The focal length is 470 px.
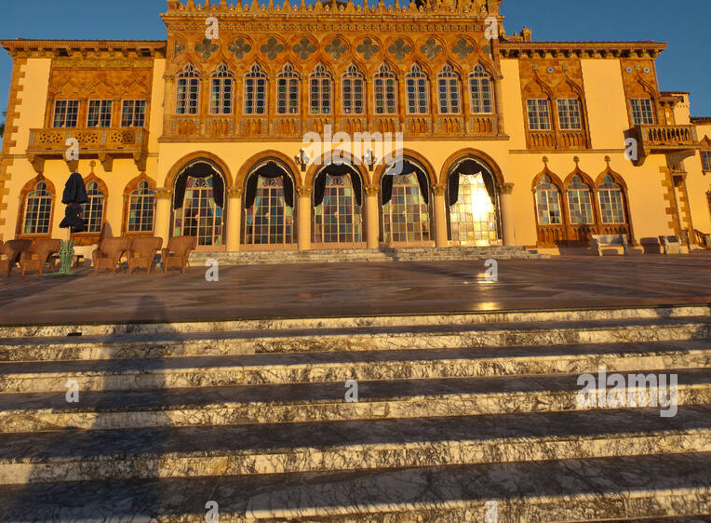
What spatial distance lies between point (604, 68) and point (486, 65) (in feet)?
22.9

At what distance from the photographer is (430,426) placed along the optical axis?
3251mm

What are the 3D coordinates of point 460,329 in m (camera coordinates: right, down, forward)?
(1.01, 0.62, 4.66)

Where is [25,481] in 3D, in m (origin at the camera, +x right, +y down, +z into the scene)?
(-1.86, 1.21, 2.84)

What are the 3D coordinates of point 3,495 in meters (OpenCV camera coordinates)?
(-1.86, 1.21, 2.67)

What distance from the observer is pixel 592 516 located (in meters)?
2.53

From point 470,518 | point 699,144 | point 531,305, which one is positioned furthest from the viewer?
point 699,144

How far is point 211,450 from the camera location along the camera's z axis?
9.54 feet

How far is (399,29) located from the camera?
21.3 metres

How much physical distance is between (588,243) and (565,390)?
2152 cm

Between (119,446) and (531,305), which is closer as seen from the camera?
(119,446)

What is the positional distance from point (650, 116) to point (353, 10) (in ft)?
53.6

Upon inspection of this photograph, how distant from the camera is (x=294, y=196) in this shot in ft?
69.3

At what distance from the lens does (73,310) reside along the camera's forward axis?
6028mm

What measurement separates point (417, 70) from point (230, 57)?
8.90 m

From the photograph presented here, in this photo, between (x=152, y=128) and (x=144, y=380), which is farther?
(x=152, y=128)

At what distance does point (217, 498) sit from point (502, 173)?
68.4ft

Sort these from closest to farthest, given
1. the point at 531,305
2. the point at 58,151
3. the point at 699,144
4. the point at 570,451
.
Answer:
the point at 570,451 < the point at 531,305 < the point at 58,151 < the point at 699,144

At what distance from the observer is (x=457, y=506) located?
2.49m

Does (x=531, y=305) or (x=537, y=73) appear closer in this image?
(x=531, y=305)

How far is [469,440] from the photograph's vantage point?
9.74ft

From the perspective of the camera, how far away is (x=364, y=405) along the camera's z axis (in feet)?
11.3

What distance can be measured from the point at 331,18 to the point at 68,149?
1315 cm
